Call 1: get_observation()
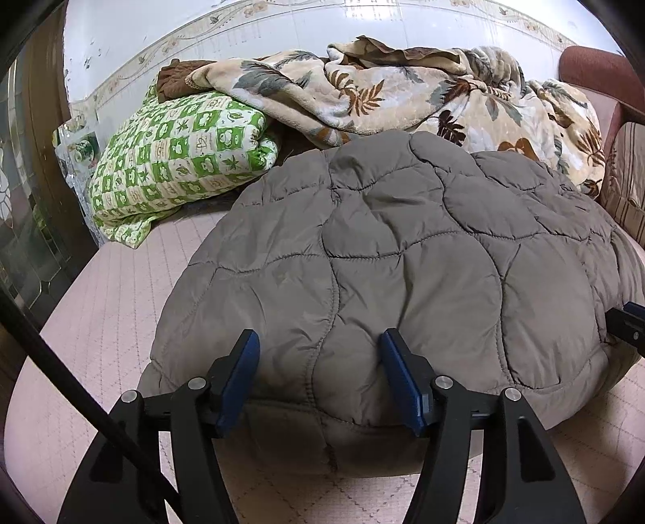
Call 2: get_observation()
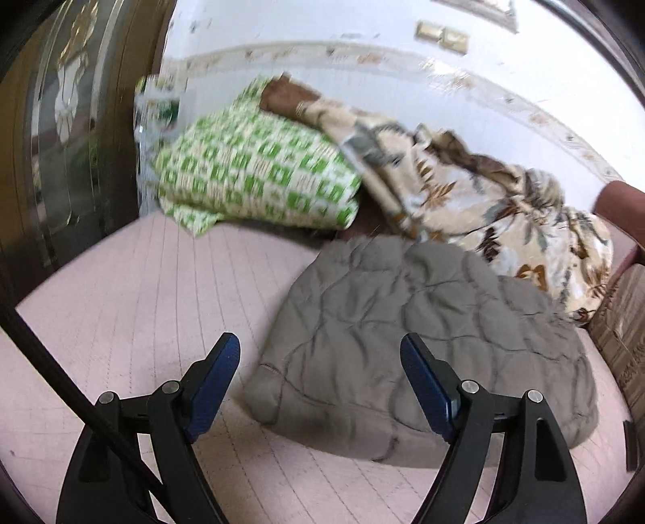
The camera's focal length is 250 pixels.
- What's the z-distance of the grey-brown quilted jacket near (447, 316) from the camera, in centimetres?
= 25.8
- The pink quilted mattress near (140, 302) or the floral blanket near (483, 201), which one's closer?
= pink quilted mattress
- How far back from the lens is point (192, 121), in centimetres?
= 76.1
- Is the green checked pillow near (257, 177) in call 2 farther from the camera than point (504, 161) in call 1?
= Yes
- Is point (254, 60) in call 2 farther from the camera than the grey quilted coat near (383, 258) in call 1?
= Yes
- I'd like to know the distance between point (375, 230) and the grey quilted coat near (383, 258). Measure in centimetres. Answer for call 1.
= 2.9
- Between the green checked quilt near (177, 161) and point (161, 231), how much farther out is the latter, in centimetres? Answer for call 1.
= 10.2
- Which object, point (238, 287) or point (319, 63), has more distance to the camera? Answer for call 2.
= point (319, 63)
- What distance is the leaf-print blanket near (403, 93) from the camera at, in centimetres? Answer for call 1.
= 35.4
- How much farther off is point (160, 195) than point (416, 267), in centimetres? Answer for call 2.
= 19.4
